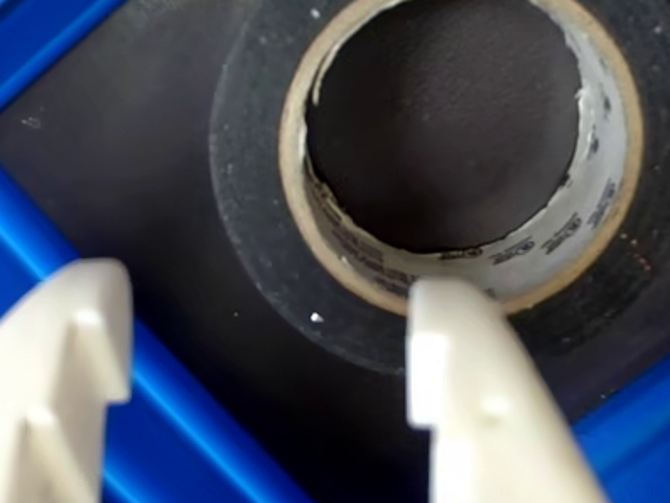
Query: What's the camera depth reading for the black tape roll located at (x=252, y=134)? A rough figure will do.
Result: 0.11m
